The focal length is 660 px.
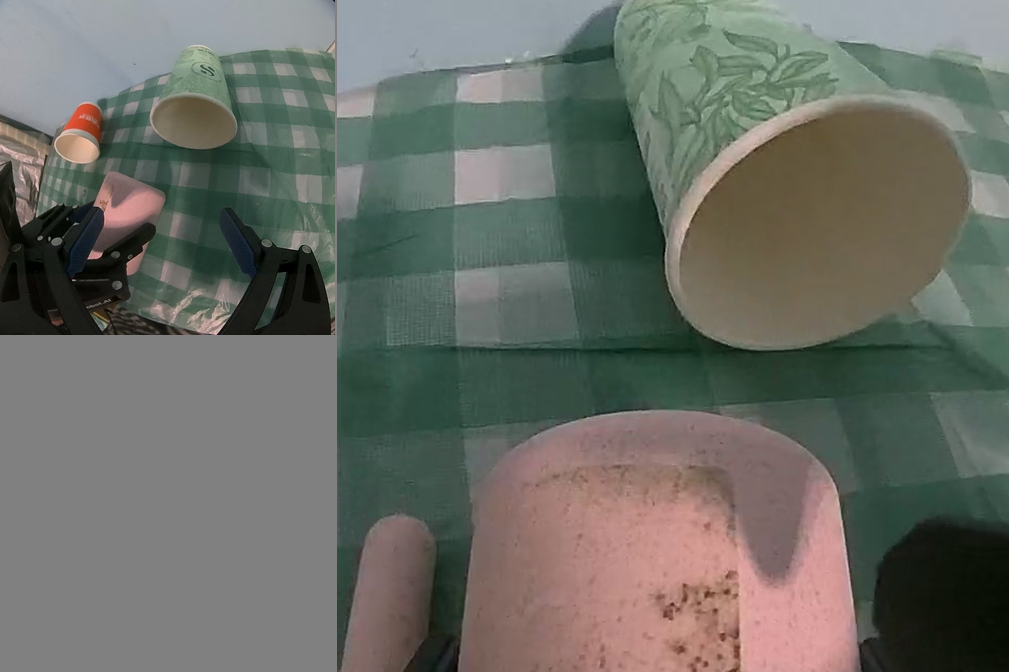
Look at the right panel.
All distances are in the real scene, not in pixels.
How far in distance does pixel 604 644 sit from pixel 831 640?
0.110 ft

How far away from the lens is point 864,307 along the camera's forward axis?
7.82 inches

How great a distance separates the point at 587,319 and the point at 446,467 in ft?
0.197

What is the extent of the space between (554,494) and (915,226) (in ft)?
0.457

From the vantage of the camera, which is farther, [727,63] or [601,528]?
[727,63]

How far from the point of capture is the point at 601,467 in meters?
0.096

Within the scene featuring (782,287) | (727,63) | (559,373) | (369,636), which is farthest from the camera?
(782,287)

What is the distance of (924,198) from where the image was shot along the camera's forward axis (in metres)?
0.176

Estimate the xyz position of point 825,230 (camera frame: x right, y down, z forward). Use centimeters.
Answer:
(4.9, -3.6, 21.2)

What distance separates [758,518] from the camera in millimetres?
92

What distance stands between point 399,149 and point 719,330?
0.460 ft

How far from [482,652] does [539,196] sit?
166 mm

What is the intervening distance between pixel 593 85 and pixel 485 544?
0.215 m

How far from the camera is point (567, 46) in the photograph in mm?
273

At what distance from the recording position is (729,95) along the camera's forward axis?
0.152m

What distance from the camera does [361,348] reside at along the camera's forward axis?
177mm

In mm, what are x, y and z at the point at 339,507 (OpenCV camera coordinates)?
(-85, 40, 149)

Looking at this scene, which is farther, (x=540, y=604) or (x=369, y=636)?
(x=369, y=636)

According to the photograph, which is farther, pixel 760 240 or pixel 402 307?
pixel 760 240

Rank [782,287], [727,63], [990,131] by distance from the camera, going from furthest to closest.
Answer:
1. [990,131]
2. [782,287]
3. [727,63]

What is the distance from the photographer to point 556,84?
26.0cm

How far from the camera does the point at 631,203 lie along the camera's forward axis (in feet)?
0.737

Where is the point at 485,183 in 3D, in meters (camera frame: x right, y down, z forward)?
(-0.064, -0.055, 0.221)
